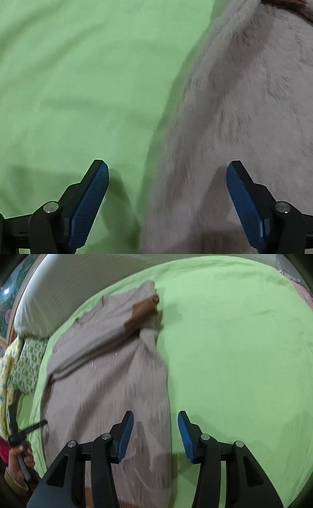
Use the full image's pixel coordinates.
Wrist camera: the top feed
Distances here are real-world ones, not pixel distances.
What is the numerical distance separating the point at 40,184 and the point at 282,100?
168mm

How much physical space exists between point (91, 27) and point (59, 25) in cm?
2.8

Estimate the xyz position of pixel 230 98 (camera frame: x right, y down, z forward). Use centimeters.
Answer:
(4.6, -1.7, 13.0)

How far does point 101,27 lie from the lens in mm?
144

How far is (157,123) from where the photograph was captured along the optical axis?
13.5 cm

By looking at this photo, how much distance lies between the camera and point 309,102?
12.4 cm

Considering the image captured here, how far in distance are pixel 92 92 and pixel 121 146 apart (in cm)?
4.0

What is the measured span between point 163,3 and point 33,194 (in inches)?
6.51

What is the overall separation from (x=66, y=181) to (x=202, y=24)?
14.3cm

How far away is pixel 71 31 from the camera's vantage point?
143mm

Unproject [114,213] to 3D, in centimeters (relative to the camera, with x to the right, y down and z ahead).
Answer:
(-2.6, 5.3, 12.5)

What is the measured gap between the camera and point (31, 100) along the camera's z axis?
136mm

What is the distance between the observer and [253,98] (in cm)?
12.9

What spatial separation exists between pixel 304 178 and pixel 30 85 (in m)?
0.199

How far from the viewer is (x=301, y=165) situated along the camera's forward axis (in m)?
0.119

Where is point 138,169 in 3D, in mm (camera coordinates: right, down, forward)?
(-11, 26, 131)

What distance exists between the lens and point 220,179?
4.79 inches

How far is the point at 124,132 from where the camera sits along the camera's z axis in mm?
134
